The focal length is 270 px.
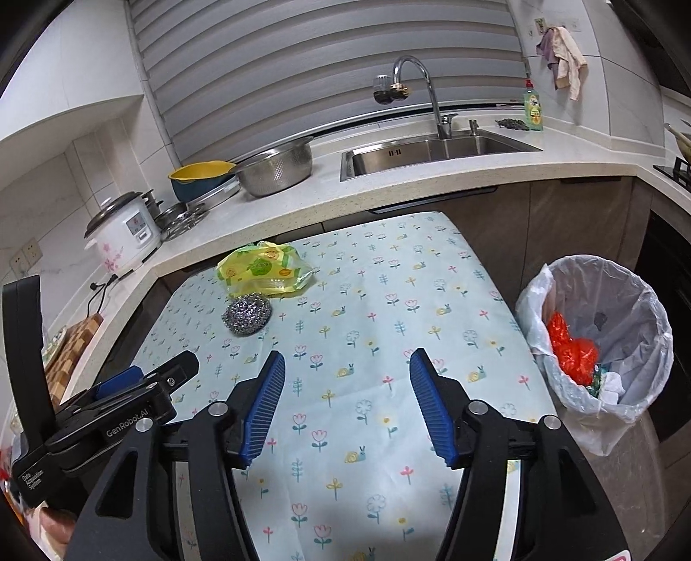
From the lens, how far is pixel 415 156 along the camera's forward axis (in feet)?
2.930

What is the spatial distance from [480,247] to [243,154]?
0.994 meters

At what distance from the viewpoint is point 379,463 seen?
0.194m

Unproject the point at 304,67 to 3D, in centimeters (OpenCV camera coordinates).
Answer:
(-16.7, -86.5, 76.1)

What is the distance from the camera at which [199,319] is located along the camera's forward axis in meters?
0.458

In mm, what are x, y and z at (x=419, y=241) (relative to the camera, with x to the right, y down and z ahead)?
(123, -82, 437)

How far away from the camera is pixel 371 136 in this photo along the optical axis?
0.919 meters

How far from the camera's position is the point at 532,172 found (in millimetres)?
459

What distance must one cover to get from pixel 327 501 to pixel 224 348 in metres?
0.276

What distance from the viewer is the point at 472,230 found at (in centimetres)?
57.4

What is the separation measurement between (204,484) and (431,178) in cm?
55.9

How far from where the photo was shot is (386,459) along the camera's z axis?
0.640 ft

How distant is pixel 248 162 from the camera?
2.498ft

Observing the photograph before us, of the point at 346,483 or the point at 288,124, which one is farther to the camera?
the point at 288,124

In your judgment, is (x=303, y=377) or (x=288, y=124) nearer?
(x=303, y=377)

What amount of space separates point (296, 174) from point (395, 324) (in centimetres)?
56.7

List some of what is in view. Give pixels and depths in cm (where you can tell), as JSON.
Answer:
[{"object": "white bag", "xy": [605, 345]}, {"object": "sink", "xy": [432, 149], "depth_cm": 86.7}, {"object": "scrubber", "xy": [246, 316], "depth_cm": 36.7}, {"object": "yellow-and-blue bowl", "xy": [200, 178], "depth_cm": 78.1}, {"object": "package", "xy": [264, 272], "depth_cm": 42.1}]

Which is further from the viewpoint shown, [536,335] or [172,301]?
[172,301]
